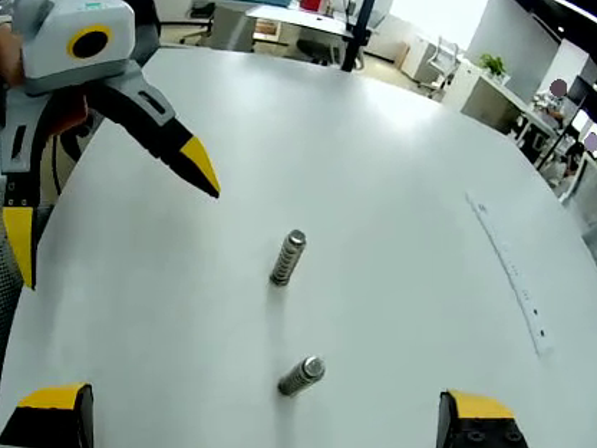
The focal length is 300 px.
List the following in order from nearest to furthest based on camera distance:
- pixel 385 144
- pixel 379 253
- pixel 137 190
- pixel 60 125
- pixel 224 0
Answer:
pixel 60 125 → pixel 137 190 → pixel 379 253 → pixel 385 144 → pixel 224 0

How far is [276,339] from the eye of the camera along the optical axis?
0.220 m

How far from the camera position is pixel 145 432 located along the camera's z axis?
0.144 meters

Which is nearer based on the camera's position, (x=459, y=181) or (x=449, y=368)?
(x=449, y=368)

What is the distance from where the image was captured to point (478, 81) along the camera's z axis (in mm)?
2669

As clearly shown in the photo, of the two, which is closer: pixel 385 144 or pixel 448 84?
pixel 385 144

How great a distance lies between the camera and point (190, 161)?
0.703 feet

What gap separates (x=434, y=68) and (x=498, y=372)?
14.051 feet

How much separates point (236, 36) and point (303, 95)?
215.5 centimetres

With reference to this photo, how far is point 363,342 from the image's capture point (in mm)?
239

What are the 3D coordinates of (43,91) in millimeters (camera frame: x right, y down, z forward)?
(-156, -91, 129)

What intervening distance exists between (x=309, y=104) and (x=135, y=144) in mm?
313

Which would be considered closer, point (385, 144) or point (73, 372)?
point (73, 372)

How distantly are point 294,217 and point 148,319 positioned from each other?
0.572ft

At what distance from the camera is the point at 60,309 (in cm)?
17.7

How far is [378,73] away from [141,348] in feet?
13.629

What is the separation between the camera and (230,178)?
32.7 cm

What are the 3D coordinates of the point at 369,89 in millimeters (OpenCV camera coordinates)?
(181, -328, 685)

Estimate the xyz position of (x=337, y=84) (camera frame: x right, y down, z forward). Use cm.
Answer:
(9.8, -32.1, 64.6)

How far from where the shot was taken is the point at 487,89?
2714mm

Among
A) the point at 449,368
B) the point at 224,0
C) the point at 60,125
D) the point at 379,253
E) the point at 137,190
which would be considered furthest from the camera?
the point at 224,0

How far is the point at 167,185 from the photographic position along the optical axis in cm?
29.4
